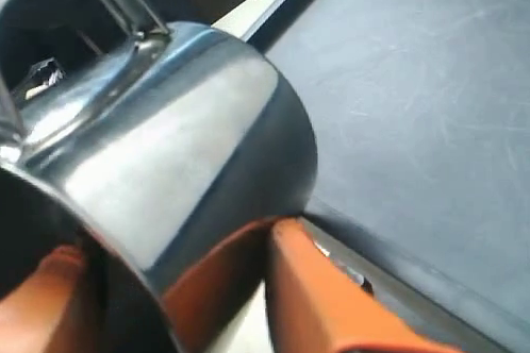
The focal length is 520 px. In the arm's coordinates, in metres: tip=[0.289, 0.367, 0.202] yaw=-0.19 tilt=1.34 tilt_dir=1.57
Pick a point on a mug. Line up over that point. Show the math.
Mug: at (174, 136)
Where the gripper would land: (189, 264)
Offset right in the image ≈ 0.019 m (measured in the arm's xy plane; from this camera angle, the point appears left of the landing spot)
Offset up in the image ≈ 0.004 m
Image right, in the arm's axes = (cos(yaw), sin(yaw)) = (cos(-0.19), sin(-0.19)) = (0.982, -0.189)
Image up, in the arm's axes = (-sin(yaw), cos(yaw)) = (0.189, 0.982)
Move = offset right × image right + offset up × image up = 0.019 × (0.982, -0.189) + 0.004 × (0.189, 0.982) = (0.019, 0.000) m
Target = tip + move = (0.289, 0.367) + (0.019, 0.000) = (0.308, 0.367) m
Distance to move = √(0.019² + 0.000²) = 0.019 m
Already lined up (within 0.02 m)? 0.019 < 0.02, so yes
